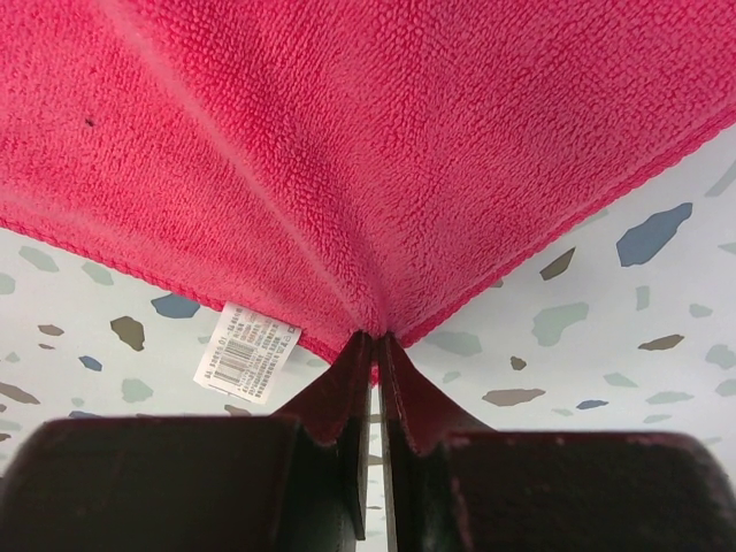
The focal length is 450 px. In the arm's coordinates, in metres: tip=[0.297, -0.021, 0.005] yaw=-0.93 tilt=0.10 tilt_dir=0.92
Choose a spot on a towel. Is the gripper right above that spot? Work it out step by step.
Towel: pixel (336, 167)
Where the gripper would land: (372, 337)
Offset right in the picture ≈ -0.009 m
Offset up in the picture ≈ 0.064 m
Picture right, in the arm's axes = (cos(yaw), sin(yaw)) = (cos(-0.93), sin(-0.93)) = (0.598, -0.802)
Picture up, in the arm's axes = (-sin(yaw), cos(yaw)) = (0.802, 0.598)
Move = offset right · picture right + offset up · picture up = -0.009 · (0.598, -0.802) + 0.064 · (0.802, 0.598) = (0.046, 0.045) m
Target = tip + move = (0.297, -0.021) + (0.046, 0.045) = (0.343, 0.024) m
Distance to move = √(0.046² + 0.045²) = 0.064 m
Lined up (within 0.02 m)? 0.064 ≥ 0.02, so no
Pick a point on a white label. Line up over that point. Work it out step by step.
White label: pixel (248, 347)
Where the gripper would land: (372, 337)
Offset right in the picture ≈ -0.039 m
Offset up in the picture ≈ 0.003 m
Picture right, in the arm's axes = (cos(yaw), sin(yaw)) = (cos(-0.93), sin(-0.93)) = (0.598, -0.802)
Picture up, in the arm's axes = (-sin(yaw), cos(yaw)) = (0.802, 0.598)
Move = offset right · picture right + offset up · picture up = -0.039 · (0.598, -0.802) + 0.003 · (0.802, 0.598) = (-0.021, 0.033) m
Target = tip + move = (0.297, -0.021) + (-0.021, 0.033) = (0.276, 0.012) m
Distance to move = √((-0.021)² + 0.033²) = 0.039 m
Lined up to begin with (within 0.02 m)? 0.039 ≥ 0.02, so no
